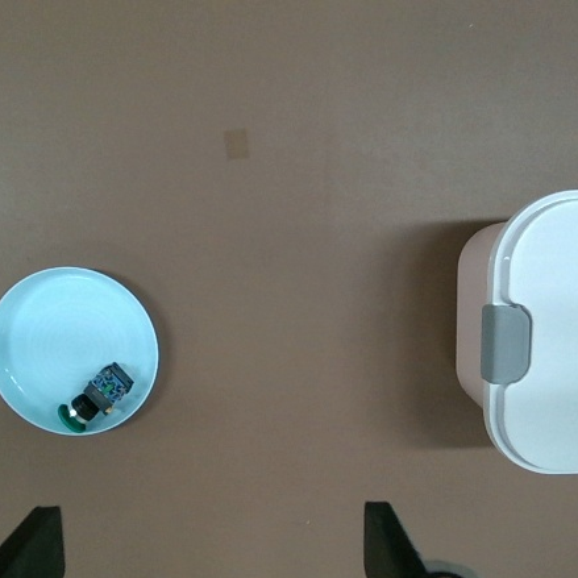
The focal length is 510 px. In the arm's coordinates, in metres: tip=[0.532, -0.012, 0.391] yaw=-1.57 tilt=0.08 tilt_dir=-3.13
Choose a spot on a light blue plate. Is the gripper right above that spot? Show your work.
Light blue plate: pixel (55, 342)
Spot straight below the gripper: (239, 315)
Gap right in the image ≈ -0.202 m
Gap up in the image ≈ -0.027 m
Image right, in the arm's axes = (cos(yaw), sin(yaw)) = (cos(-1.57), sin(-1.57)) = (0.001, -1.000)
Image up, in the arm's axes = (-sin(yaw), cos(yaw)) = (1.000, 0.001)
Move = gap right * image right + gap up * image up = -0.202 * (0.001, -1.000) + (-0.027) * (1.000, 0.001) = (-0.027, 0.202) m
Target = tip + move = (0.532, -0.012) + (-0.027, 0.202) = (0.505, 0.190) m
Length of the move = sqrt((-0.027)^2 + 0.202^2) = 0.204 m
Lined up (within 0.02 m)? 0.204 >= 0.02, so no
